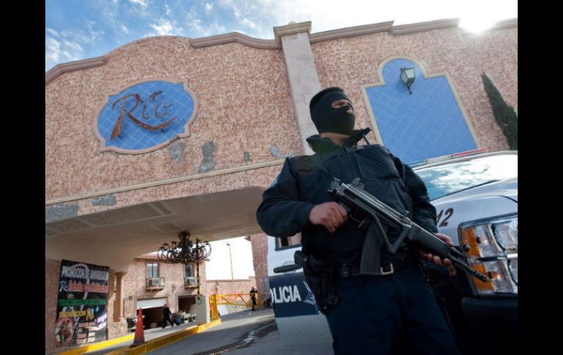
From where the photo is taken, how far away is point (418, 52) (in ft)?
26.0

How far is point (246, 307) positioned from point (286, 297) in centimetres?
2253

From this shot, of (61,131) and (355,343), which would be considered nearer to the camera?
(355,343)

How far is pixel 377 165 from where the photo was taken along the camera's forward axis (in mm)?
1696

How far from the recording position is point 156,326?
21484 mm

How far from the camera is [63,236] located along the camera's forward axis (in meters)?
8.34

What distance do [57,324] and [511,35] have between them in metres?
14.5

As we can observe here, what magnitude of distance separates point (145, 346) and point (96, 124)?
17.6 feet

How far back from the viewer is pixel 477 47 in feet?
26.3

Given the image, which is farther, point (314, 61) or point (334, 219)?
point (314, 61)

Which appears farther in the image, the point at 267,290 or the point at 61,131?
the point at 267,290

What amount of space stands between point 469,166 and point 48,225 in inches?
333

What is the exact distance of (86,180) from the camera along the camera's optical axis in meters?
7.07

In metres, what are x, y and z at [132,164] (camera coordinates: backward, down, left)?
(-7.09, -0.31, 3.47)

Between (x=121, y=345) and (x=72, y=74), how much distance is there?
7.73m

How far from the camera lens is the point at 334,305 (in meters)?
1.38

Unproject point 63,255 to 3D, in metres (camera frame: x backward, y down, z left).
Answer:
(-8.88, 2.26, 6.34)

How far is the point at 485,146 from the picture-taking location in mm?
6848

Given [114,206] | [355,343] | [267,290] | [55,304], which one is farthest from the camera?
[267,290]

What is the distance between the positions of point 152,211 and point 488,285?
7304mm

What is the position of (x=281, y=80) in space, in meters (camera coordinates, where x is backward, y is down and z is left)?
(-7.68, -2.43, -0.01)

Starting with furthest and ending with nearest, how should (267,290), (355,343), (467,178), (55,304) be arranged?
1. (267,290)
2. (55,304)
3. (467,178)
4. (355,343)

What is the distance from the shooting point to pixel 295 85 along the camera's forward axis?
735 centimetres
